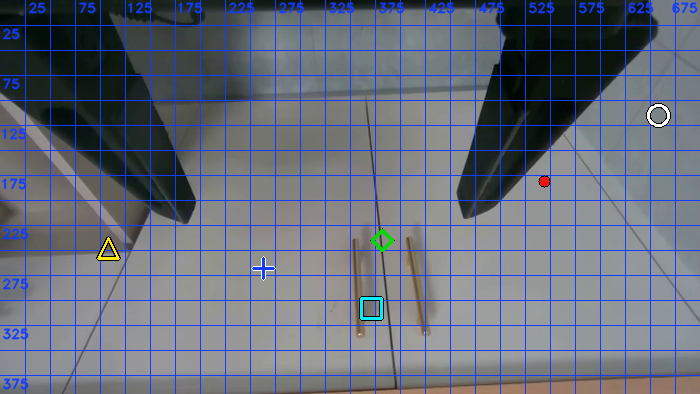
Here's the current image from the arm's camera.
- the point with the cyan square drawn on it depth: 483 mm
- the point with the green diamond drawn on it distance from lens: 559 mm
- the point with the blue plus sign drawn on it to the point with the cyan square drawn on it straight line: 173 mm
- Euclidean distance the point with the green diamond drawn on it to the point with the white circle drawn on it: 486 mm
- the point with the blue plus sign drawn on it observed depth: 533 mm
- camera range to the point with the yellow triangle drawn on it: 572 mm
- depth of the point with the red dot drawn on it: 636 mm
